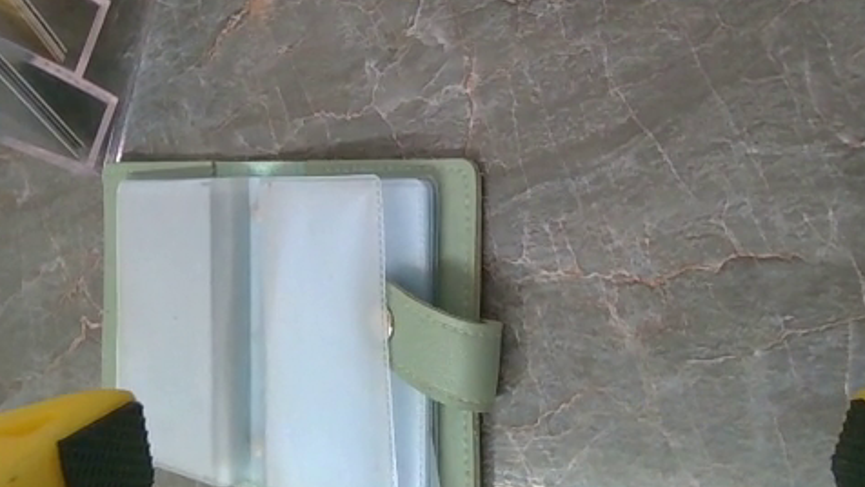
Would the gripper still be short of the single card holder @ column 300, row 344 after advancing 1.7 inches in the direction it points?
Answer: yes
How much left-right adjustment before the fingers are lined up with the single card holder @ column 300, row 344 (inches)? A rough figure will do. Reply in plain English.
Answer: Seen from the wrist camera, the single card holder @ column 300, row 344 is offset from the fingertips by 2 inches to the left.
